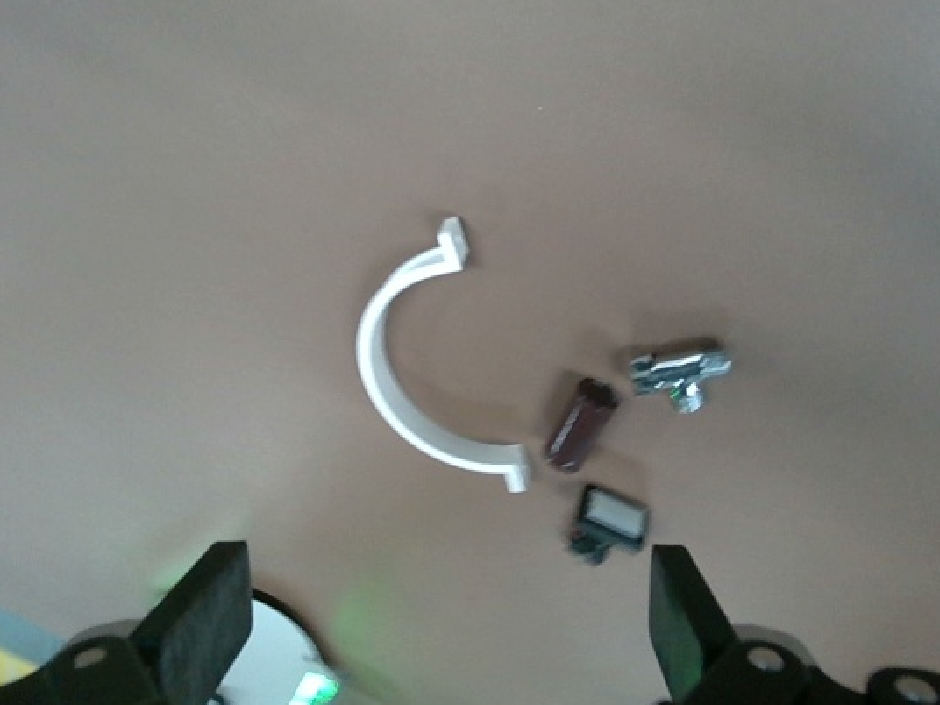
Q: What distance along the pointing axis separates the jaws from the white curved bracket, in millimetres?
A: about 317 millimeters
